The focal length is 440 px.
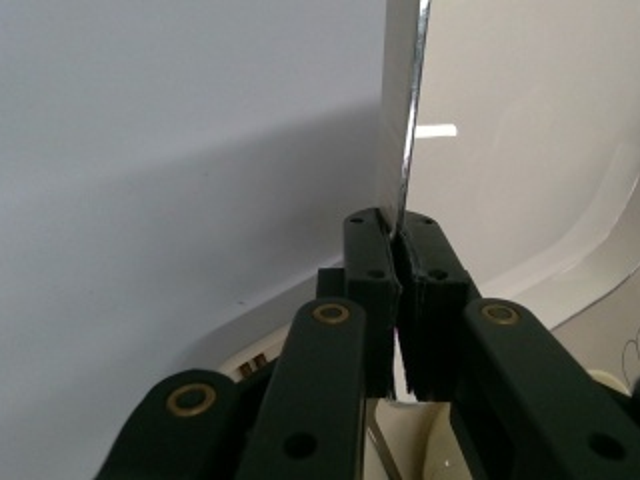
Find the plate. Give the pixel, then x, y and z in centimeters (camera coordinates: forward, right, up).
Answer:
(523,151), at (13.7, 6.6, 2.9)

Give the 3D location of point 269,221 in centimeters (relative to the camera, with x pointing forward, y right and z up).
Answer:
(19.0, -2.2, 0.8)

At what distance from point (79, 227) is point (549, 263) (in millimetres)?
183

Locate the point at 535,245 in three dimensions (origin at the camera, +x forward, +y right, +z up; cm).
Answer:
(16.9, 8.6, -0.2)

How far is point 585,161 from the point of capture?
0.514 ft

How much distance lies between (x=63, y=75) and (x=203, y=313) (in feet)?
0.324

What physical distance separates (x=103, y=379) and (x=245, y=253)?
0.069 metres

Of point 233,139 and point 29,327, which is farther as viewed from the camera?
point 233,139

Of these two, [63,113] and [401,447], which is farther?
[401,447]

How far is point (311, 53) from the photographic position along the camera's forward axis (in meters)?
0.198

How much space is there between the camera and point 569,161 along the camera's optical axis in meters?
0.153

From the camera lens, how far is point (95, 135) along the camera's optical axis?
0.159 meters

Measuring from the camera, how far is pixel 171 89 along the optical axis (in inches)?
6.71

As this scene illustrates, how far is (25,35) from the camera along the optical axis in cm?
14.9

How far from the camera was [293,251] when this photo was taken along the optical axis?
7.68 inches

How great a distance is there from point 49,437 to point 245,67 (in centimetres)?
15.6

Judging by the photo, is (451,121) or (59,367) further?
(59,367)

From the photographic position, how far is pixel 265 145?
18.9 cm
